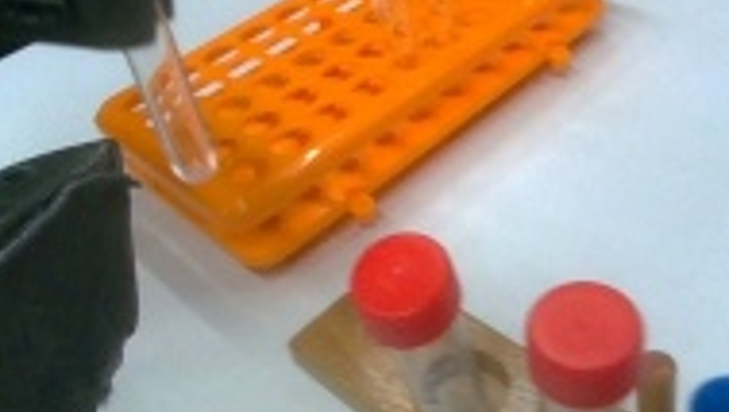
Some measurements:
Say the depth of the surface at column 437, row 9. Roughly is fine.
0.40m
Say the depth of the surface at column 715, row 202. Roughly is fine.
0.33m
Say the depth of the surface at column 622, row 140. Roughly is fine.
0.38m
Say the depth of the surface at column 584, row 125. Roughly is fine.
0.39m
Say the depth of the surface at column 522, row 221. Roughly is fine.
0.35m
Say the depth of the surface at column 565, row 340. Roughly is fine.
0.14m
